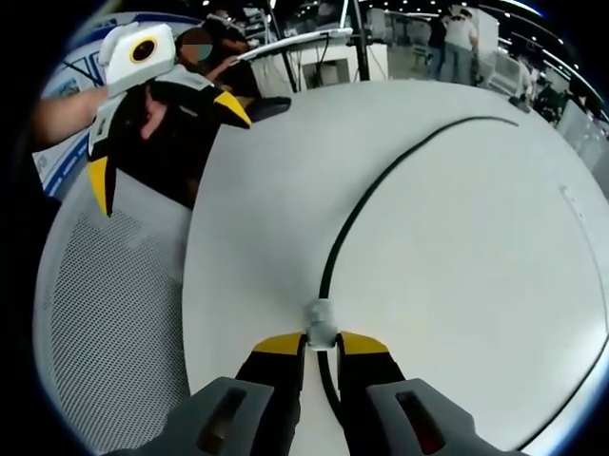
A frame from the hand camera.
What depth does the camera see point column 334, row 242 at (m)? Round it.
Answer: Approx. 0.16 metres
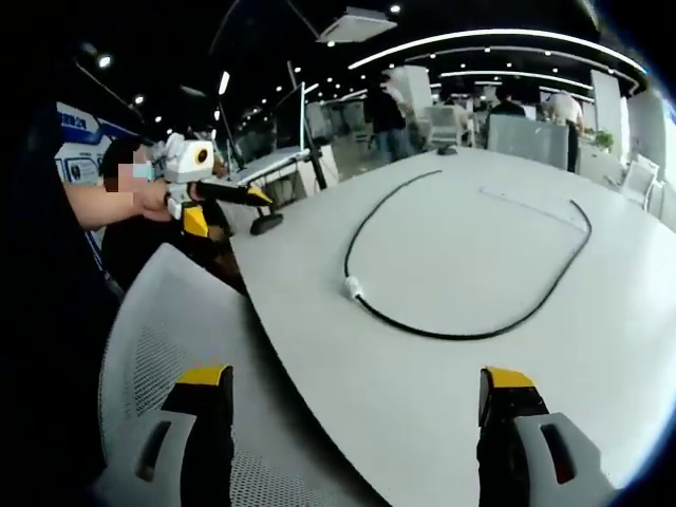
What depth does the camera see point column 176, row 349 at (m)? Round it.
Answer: Approx. 0.19 metres
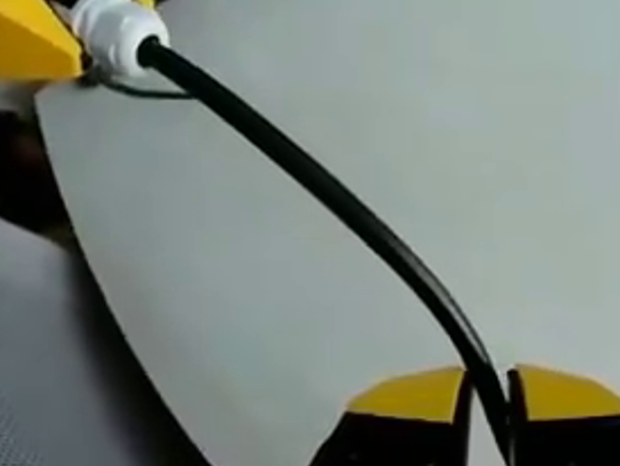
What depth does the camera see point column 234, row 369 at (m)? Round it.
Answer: Approx. 0.25 metres
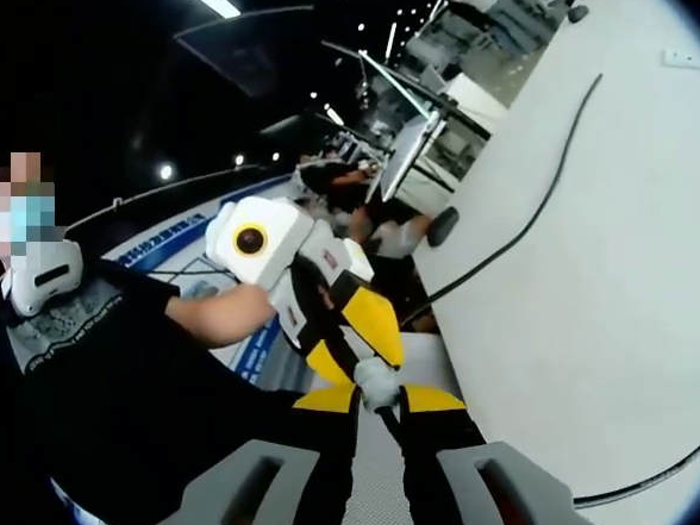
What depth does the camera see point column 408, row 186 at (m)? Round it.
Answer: Approx. 1.71 metres
